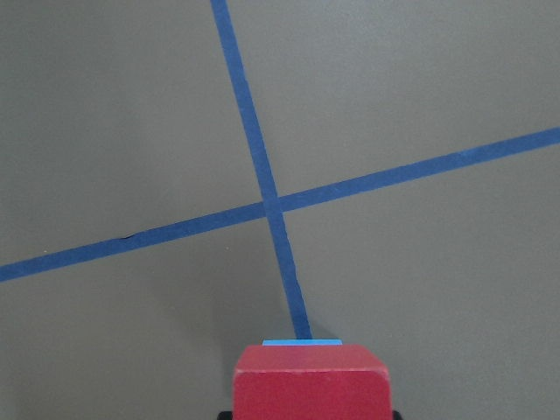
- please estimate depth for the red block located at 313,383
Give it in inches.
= 5.8
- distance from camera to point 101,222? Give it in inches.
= 10.3
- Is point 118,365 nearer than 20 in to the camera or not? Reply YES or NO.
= YES
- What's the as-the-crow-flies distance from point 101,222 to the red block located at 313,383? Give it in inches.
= 7.0
